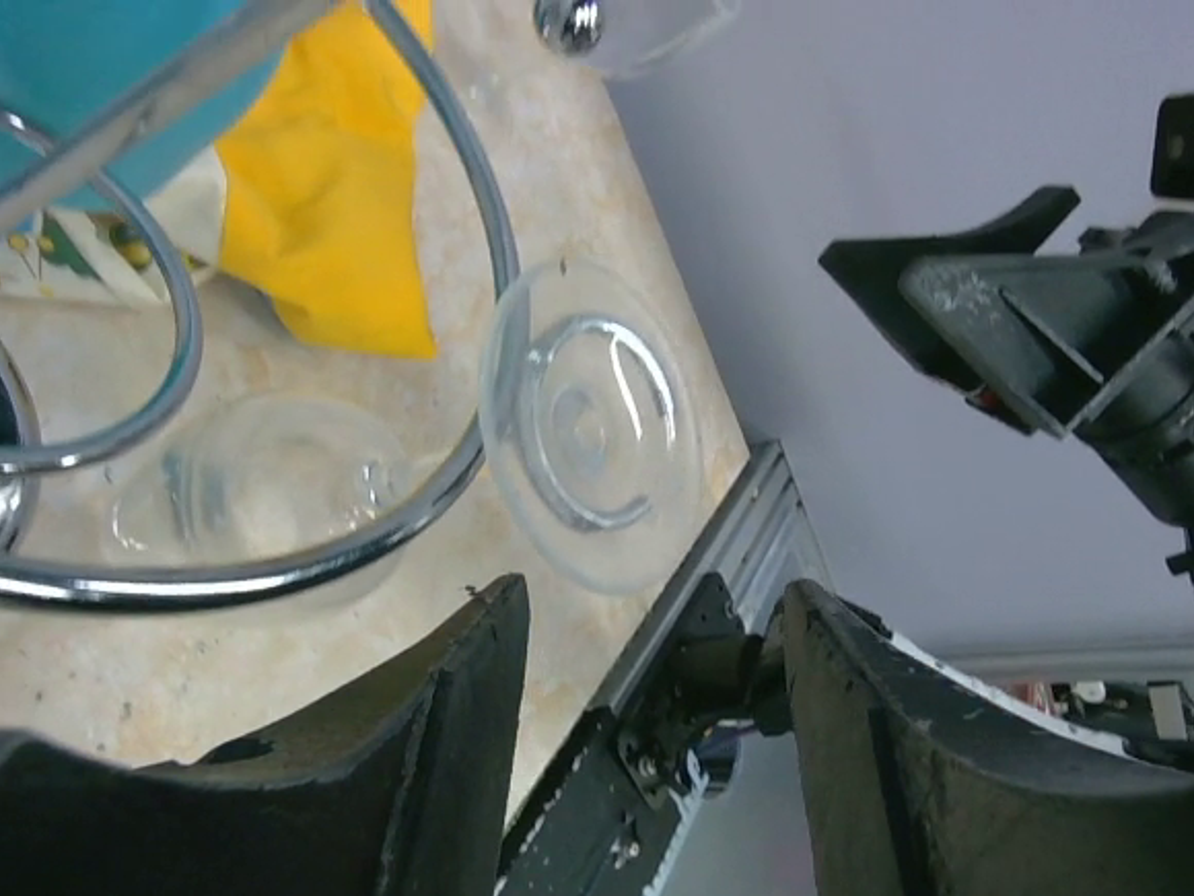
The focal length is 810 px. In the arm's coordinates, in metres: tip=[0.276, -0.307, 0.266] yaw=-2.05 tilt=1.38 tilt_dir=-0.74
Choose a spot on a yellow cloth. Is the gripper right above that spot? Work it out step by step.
Yellow cloth: at (320, 153)
Spot straight below the gripper: (102, 697)
Offset right in the image ≈ 0.012 m
Offset up in the image ≈ 0.233 m
Image right, in the arm's axes = (cos(yaw), sin(yaw)) = (cos(-2.05), sin(-2.05)) = (-0.461, -0.887)
Image up, in the arm's axes = (-sin(yaw), cos(yaw)) = (0.887, -0.461)
Move = offset right × image right + offset up × image up = 0.012 × (-0.461, -0.887) + 0.233 × (0.887, -0.461) = (0.201, -0.118) m
Goal = tip + move = (0.276, -0.307) + (0.201, -0.118) = (0.477, -0.425) m
Distance to move = √(0.201² + (-0.118)²) = 0.233 m
Lined up (within 0.02 m)? 0.233 ≥ 0.02, so no
